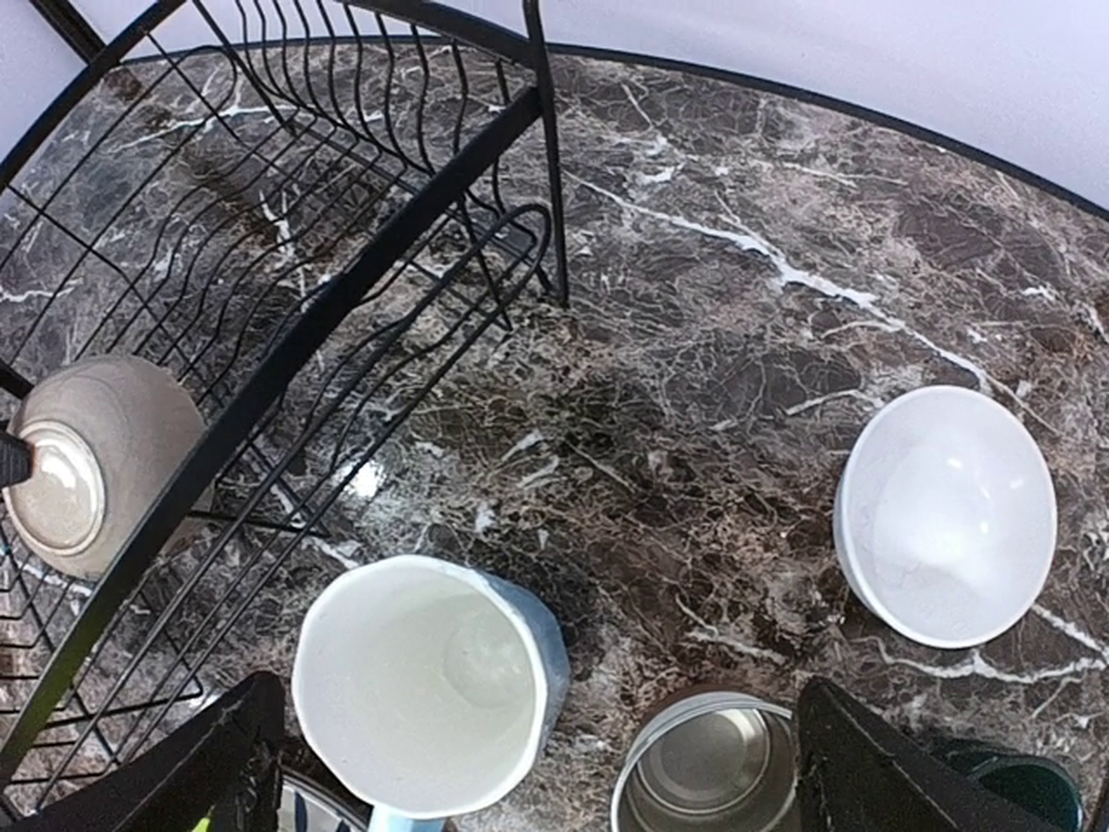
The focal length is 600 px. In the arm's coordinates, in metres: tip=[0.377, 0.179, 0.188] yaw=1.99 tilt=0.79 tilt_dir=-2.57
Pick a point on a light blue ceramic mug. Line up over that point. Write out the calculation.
Light blue ceramic mug: at (434, 666)
Where the gripper would land: (598, 652)
Offset right in the picture ≈ -0.072 m
Offset up in the picture ≈ -0.007 m
Picture right, in the arm's axes = (cos(yaw), sin(yaw)) = (cos(1.99), sin(1.99)) = (-0.407, 0.913)
Picture up, in the arm's axes = (-sin(yaw), cos(yaw)) = (-0.913, -0.407)
Move = offset right × picture right + offset up × picture up = -0.072 × (-0.407, 0.913) + (-0.007) × (-0.913, -0.407) = (0.036, -0.063) m
New position = tip + move = (0.377, 0.179) + (0.036, -0.063) = (0.413, 0.116) m
Length of the move = √(0.036² + (-0.063)²) = 0.073 m
Already lined up (within 0.02 m)? 0.073 ≥ 0.02, so no
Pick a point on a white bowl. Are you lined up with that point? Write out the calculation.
White bowl: at (945, 498)
Where the gripper would land: (598, 652)
Offset right in the picture ≈ 0.174 m
Offset up in the picture ≈ 0.058 m
Picture right, in the arm's axes = (cos(yaw), sin(yaw)) = (cos(1.99), sin(1.99)) = (-0.407, 0.913)
Picture up, in the arm's axes = (-sin(yaw), cos(yaw)) = (-0.913, -0.407)
Move = offset right × picture right + offset up × picture up = 0.174 × (-0.407, 0.913) + 0.058 × (-0.913, -0.407) = (-0.124, 0.135) m
New position = tip + move = (0.377, 0.179) + (-0.124, 0.135) = (0.253, 0.314) m
Length of the move = √((-0.124)² + 0.135²) = 0.183 m
Lined up (within 0.02 m)? 0.183 ≥ 0.02, so no
